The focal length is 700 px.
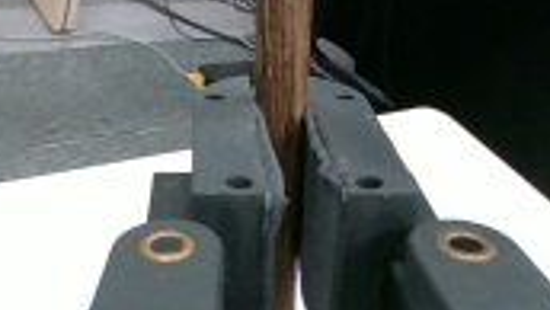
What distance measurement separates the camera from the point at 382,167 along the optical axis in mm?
85

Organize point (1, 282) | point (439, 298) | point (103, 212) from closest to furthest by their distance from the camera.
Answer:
1. point (439, 298)
2. point (1, 282)
3. point (103, 212)

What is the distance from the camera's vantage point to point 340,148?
0.09 m

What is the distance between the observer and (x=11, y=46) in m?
1.71

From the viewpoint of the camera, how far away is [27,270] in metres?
0.41

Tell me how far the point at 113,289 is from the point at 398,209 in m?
0.03

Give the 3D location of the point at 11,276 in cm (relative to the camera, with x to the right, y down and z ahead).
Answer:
(-15.5, 7.1, 40.3)

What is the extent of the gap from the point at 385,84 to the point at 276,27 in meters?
1.58

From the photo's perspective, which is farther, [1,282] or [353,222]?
[1,282]

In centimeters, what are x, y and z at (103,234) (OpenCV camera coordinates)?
(-11.3, 5.2, 45.3)

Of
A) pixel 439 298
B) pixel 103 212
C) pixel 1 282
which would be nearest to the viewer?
pixel 439 298

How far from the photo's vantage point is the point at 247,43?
83.41 inches

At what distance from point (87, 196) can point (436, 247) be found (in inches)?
16.76

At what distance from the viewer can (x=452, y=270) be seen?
0.07 meters

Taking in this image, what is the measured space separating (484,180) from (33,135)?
1122mm

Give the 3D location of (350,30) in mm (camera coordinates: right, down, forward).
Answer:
(179, -303, 1677)

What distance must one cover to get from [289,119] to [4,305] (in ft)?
1.02

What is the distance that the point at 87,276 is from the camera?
39.5 centimetres

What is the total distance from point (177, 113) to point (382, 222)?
1663 mm

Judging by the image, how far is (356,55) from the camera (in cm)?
171.0

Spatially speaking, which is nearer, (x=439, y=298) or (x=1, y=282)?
(x=439, y=298)

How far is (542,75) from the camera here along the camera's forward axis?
1340 mm
